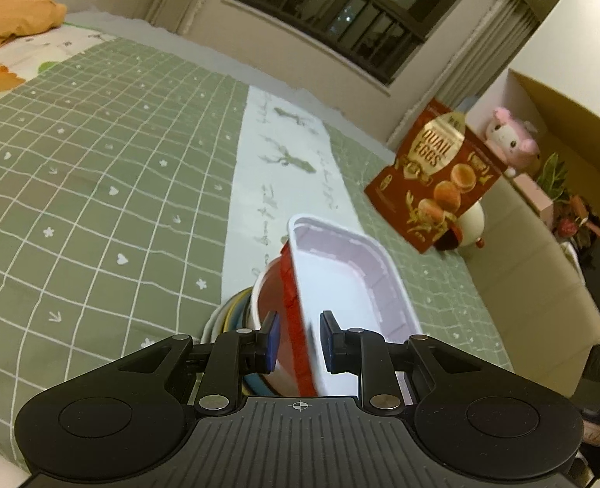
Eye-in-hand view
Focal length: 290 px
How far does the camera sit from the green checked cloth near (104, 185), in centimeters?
32.2
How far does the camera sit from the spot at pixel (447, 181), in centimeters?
69.2
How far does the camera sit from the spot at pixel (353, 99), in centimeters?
204.9
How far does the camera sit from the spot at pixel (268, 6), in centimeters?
157.8
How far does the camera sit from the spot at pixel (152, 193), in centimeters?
36.8
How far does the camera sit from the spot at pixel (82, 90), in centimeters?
41.0
